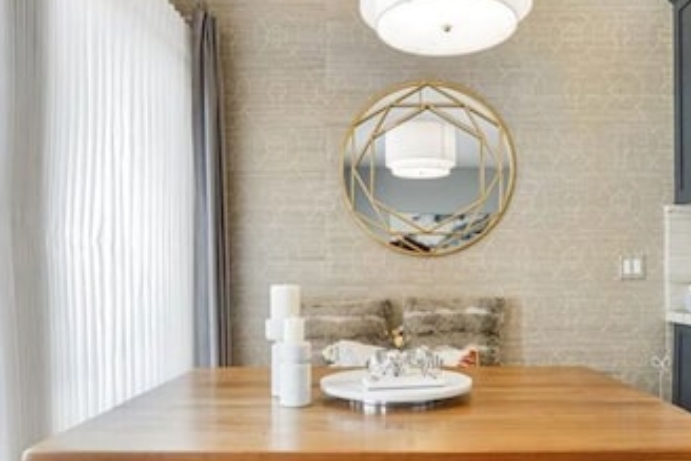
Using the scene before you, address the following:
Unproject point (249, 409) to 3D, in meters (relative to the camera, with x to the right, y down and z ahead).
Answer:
(-0.22, 0.43, 1.54)

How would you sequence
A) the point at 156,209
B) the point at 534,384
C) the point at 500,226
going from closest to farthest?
the point at 534,384 < the point at 156,209 < the point at 500,226

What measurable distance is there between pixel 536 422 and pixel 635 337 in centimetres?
217

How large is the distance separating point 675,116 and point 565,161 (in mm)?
595

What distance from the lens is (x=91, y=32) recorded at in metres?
2.30

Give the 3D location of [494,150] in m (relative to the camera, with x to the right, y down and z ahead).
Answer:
(0.77, -0.40, 3.30)

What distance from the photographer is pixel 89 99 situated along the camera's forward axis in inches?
88.1

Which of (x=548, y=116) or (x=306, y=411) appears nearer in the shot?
(x=306, y=411)

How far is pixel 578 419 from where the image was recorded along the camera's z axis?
52.2 inches

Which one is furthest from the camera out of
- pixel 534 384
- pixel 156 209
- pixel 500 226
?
pixel 500 226

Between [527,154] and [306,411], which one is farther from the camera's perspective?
[527,154]

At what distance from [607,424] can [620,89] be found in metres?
2.47

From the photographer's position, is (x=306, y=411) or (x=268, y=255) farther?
(x=268, y=255)

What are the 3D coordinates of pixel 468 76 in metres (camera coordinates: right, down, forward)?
(0.64, -0.77, 3.35)

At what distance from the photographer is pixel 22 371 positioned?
1.76m

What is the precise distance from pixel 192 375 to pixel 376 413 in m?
0.88

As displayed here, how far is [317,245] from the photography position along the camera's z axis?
3.38 m

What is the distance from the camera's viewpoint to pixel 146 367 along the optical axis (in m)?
2.63

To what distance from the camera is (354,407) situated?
1.51 m

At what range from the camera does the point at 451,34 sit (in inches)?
75.6

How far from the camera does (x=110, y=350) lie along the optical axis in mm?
2312

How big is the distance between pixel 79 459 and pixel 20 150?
3.10 ft

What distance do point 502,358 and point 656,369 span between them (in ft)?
2.64
